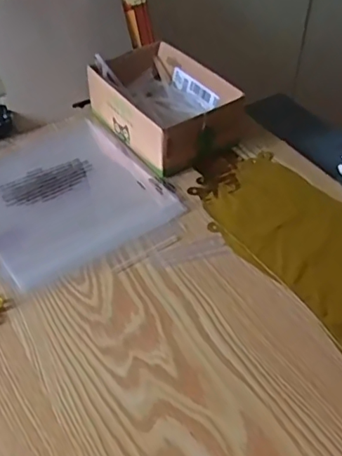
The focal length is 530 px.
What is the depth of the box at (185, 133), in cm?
68.6
